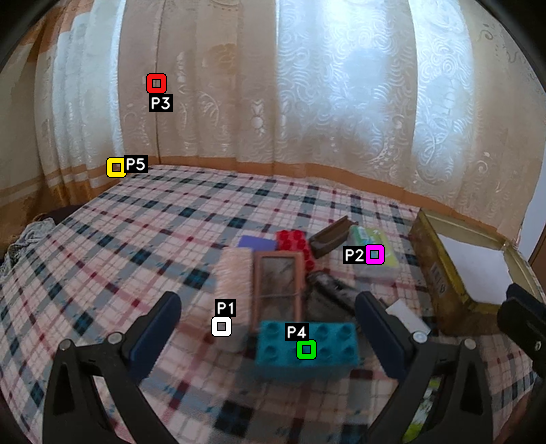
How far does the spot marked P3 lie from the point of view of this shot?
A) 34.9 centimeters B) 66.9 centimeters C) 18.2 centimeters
A) 34.9 centimeters

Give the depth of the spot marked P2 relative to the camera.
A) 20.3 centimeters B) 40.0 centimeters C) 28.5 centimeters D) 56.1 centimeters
A) 20.3 centimeters

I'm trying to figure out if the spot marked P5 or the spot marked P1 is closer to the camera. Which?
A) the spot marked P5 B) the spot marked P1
B) the spot marked P1

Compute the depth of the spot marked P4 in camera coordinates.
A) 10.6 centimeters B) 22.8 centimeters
A) 10.6 centimeters

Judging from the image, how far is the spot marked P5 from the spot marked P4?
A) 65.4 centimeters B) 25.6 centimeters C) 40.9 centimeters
A) 65.4 centimeters

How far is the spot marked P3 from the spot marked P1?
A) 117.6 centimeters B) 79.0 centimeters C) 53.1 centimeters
C) 53.1 centimeters

